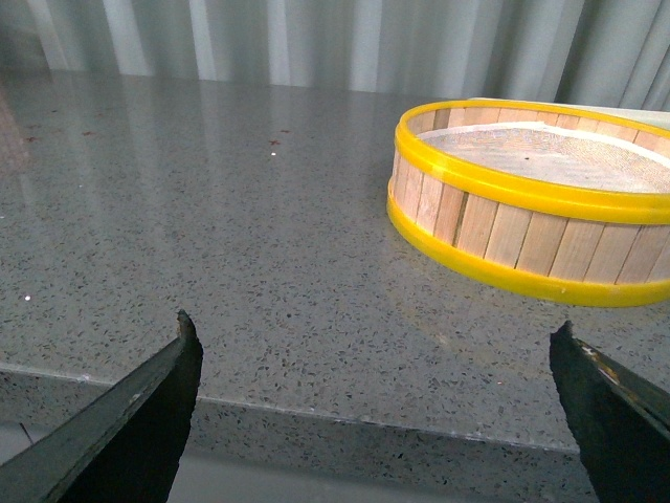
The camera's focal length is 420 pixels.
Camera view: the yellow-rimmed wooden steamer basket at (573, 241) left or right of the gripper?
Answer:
right
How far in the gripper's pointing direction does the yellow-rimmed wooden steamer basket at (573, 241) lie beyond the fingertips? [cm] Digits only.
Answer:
11.5
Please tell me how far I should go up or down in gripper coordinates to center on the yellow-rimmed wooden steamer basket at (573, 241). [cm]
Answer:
down: 3.2
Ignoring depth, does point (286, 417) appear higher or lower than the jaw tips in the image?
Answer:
lower
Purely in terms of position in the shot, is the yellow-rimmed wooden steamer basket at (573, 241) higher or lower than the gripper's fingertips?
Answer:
higher
